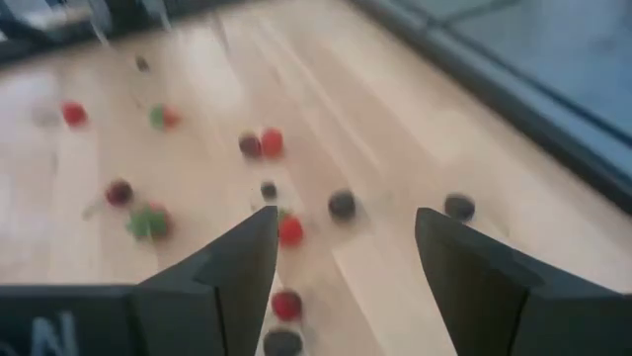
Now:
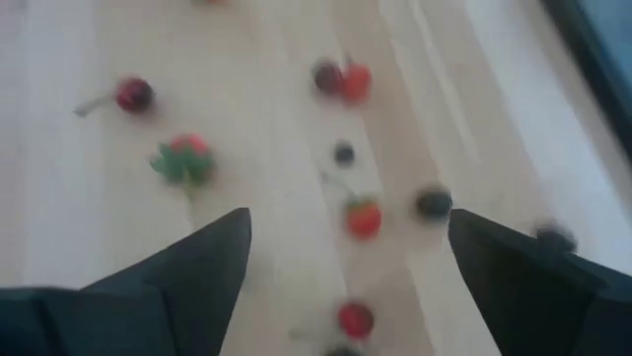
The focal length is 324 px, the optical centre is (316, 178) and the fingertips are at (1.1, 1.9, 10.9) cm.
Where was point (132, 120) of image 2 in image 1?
[118, 210]
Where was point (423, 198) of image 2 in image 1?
[330, 202]
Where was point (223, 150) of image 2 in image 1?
[179, 211]
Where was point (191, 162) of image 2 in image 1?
[151, 218]
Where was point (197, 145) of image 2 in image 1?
[153, 207]
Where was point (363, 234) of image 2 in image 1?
[292, 242]
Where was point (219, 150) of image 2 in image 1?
[177, 212]
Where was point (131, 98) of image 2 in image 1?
[115, 193]
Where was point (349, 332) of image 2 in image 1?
[280, 316]
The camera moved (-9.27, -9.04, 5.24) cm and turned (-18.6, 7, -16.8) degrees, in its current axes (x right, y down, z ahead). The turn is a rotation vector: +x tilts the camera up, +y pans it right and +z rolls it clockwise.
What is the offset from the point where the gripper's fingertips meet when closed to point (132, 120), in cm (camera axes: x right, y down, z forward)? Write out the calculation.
Match in image 1: (118, 210)
Lens distortion: small
With the camera's turn undone = (118, 210) rotated by (18.6, -7, 16.8) degrees = (62, 28)
Parallax in y = 28 − 120 = -92 px
Pixels from centre = 28 − 178 = -150 px
Depth = (focal length × move down − pixels from centre × move ahead) / parallax = (324 × (-9.04) − (-150) × 5.24) / (-92) = (-2928.96 − (-786)) / (-92) = -2142.96 / (-92) = 23.3 cm
Right of the camera ≈ -13.4 cm
Down from the camera ≈ -4.2 cm
From the fingertips = (right, down, depth) − fingertips = (-13.4, -4.2, 23.3) − (1.1, 1.9, 10.9) = (-14.5, -6.1, 12.4) cm
Between the fingers? no
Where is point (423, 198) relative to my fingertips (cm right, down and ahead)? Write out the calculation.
Match in image 1: (330, 202)
Lens distortion: small
With the camera's turn undone = (330, 202) rotated by (18.6, -7, 16.8) degrees = (298, 94)
Parallax in x = 298 − 423 = -125 px
Pixels from centre = 298 − 316 = -18 px
Depth = (focal length × move right − pixels from centre × move ahead) / parallax = (324 × (-9.27) − (-18) × 5.24) / (-125) = (-3003.48 − (-94.32)) / (-125) = -2909.16 / (-125) = 23.3 cm
Right of the camera = (x − centre x) × depth / focal length = (423 − 316) × 23.3 / 324 = 7.7 cm
Down from the camera = (y − centre y) × depth / focal length = (198 − 178) × 23.3 / 324 = 1.4 cm
From the fingertips = (right, down, depth) − fingertips = (7.7, 1.4, 23.3) − (1.1, 1.9, 10.9) = (6.6, -0.5, 12.4) cm
Between the fingers? no
